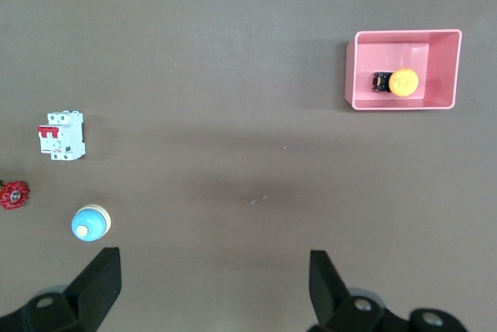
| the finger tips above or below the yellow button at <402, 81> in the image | Below |
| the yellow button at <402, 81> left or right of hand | Right |
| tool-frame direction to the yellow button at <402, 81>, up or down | Up |
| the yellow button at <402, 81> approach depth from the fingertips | 0.289 m |
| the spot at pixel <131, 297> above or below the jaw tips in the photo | Below |
